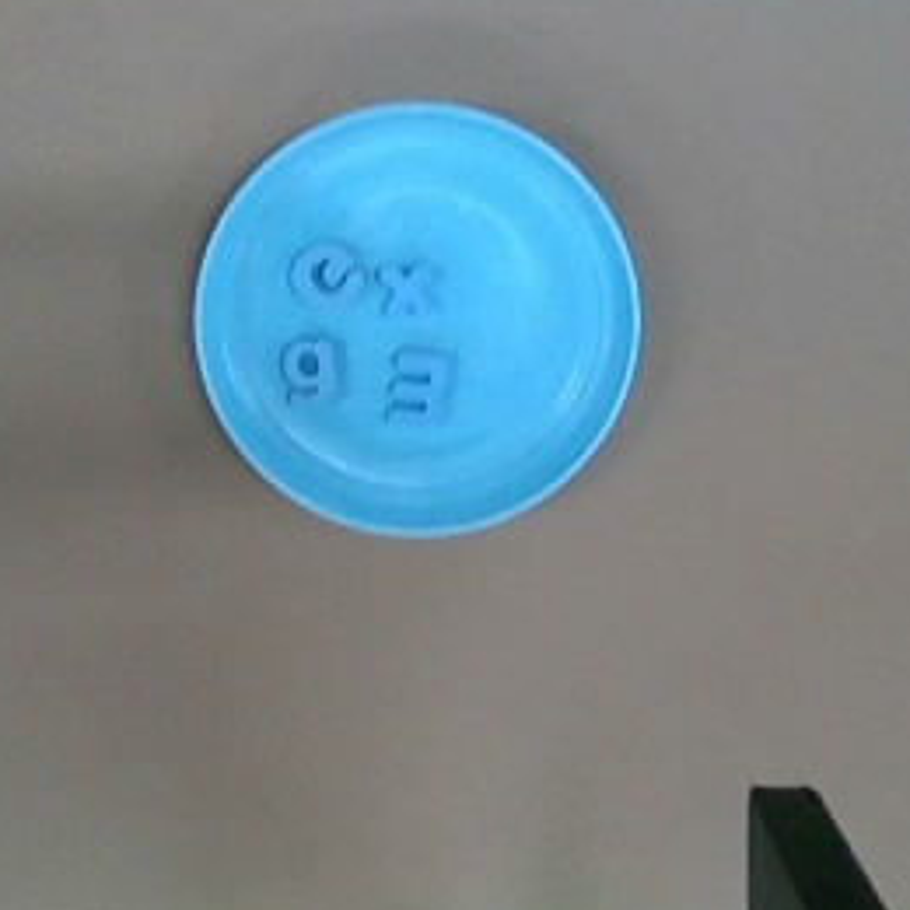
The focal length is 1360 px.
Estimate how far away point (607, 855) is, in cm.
69.8
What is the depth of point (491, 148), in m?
0.59
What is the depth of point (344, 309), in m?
0.62
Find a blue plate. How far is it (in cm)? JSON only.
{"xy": [418, 295], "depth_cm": 62.0}
